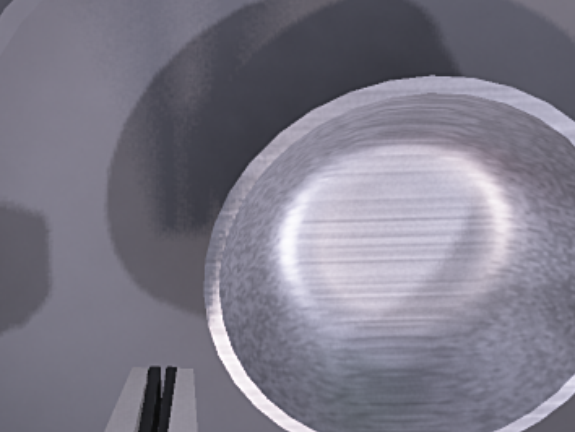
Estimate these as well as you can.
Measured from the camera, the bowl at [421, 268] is 16.0 cm away.
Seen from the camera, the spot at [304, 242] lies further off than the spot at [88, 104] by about 2.6 cm.
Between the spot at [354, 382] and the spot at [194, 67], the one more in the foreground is the spot at [194, 67].
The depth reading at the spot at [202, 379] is 16.9 cm.
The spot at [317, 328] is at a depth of 16.1 cm.
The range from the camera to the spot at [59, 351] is 14.8 cm.
